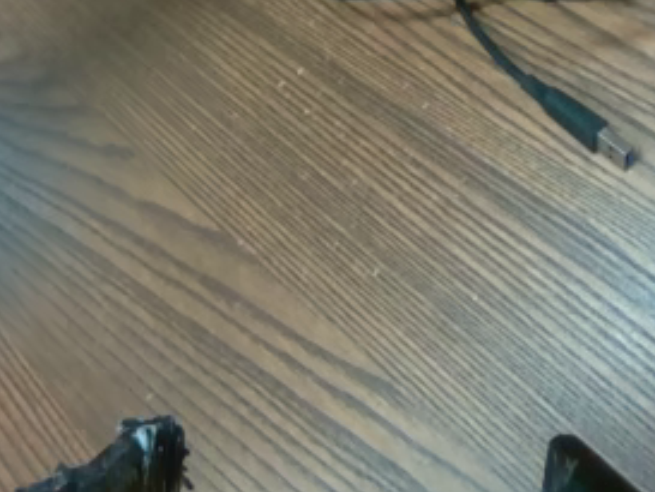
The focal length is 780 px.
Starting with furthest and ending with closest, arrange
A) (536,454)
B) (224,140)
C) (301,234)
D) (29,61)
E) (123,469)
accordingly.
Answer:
1. (29,61)
2. (224,140)
3. (301,234)
4. (536,454)
5. (123,469)

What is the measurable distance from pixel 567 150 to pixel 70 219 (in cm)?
25.4

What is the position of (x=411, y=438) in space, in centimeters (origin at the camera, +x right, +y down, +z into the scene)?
(3.2, 7.2, 29.9)

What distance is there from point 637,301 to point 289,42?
0.189m

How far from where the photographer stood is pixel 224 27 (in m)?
0.372

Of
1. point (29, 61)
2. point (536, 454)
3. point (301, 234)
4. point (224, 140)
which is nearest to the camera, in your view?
point (536, 454)

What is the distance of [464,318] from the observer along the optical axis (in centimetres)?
29.4

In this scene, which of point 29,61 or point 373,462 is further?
point 29,61

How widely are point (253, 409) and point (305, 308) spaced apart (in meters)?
0.049

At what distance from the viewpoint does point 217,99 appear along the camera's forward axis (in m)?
0.368

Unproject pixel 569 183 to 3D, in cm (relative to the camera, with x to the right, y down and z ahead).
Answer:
(8.9, -2.3, 27.9)

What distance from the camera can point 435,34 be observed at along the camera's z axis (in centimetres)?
31.4

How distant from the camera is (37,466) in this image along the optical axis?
39.5cm

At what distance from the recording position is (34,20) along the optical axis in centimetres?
44.4

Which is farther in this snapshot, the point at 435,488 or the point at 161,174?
the point at 161,174

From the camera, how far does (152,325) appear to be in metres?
0.370

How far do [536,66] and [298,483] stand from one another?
19.0cm

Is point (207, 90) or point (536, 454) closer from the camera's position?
point (536, 454)

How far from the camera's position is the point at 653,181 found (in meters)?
0.265

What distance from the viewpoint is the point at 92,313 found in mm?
390

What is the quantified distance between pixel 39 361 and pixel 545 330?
0.257 m

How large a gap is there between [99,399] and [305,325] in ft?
0.388

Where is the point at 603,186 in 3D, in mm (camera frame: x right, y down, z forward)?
(99, -22, 273)
